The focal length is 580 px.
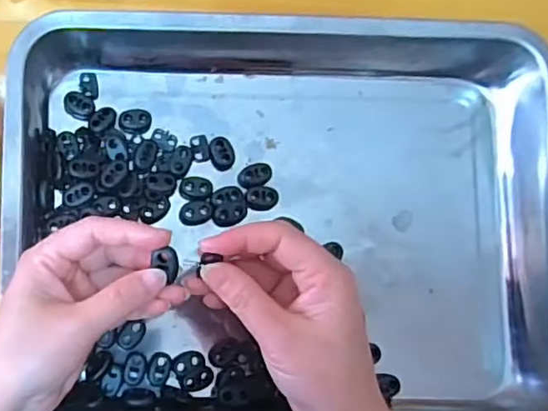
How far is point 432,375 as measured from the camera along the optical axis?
41.7cm

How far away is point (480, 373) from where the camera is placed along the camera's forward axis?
42.1cm

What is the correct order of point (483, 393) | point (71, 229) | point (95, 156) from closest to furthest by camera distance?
point (71, 229) → point (95, 156) → point (483, 393)

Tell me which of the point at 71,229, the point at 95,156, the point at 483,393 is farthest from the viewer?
the point at 483,393

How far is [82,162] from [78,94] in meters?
0.052

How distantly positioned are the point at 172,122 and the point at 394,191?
162 millimetres

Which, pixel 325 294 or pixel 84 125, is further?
pixel 84 125

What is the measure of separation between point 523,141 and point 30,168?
331 millimetres

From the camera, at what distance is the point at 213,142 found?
402mm

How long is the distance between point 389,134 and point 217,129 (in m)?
0.122

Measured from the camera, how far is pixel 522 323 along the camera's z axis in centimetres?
42.8

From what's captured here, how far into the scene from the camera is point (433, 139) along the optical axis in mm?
450

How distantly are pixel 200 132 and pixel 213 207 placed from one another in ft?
0.177

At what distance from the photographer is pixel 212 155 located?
0.402m

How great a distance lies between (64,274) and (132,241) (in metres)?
0.041

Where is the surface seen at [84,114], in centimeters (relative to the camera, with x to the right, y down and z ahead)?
(-12.9, -6.3, 38.3)

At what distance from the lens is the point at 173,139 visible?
399 mm

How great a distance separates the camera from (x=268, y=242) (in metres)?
0.306

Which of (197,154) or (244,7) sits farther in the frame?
(244,7)

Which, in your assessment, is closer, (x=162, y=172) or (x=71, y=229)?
(x=71, y=229)

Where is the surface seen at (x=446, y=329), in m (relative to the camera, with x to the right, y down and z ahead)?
(0.112, 0.086, 0.427)

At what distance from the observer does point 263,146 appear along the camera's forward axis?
0.417 meters

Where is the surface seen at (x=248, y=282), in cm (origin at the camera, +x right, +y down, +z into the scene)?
(-1.5, 4.0, 30.6)
